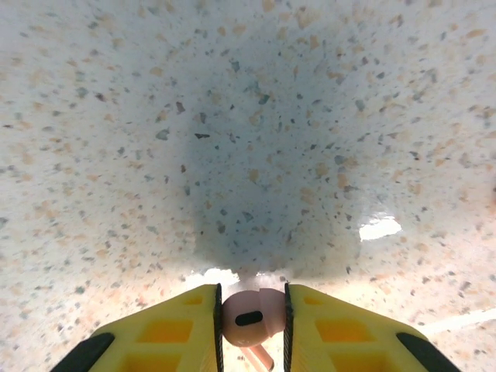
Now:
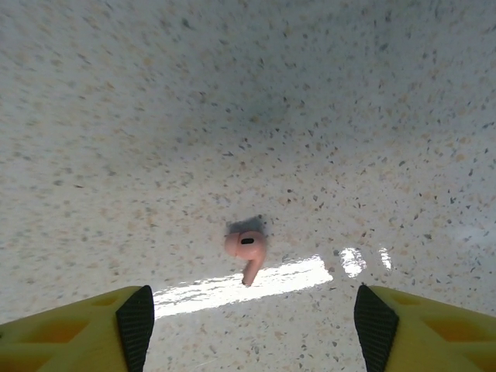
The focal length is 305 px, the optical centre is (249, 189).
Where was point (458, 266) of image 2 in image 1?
out of view
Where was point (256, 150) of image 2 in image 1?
out of view
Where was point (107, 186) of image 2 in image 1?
[257, 125]
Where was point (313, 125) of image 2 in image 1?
out of view
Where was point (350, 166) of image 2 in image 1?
out of view
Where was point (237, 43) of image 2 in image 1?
out of view
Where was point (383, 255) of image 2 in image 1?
out of view
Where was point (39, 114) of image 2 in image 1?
out of view
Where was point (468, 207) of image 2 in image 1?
out of view
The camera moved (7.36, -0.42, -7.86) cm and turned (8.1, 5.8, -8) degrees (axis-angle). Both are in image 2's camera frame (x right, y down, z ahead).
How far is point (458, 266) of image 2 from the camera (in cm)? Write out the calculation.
Match in image 1: out of view, so can't triangulate
Depth ≈ 16.7 cm
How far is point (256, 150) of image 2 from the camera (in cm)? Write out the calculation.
Match in image 1: out of view, so can't triangulate
Depth ≈ 16.0 cm
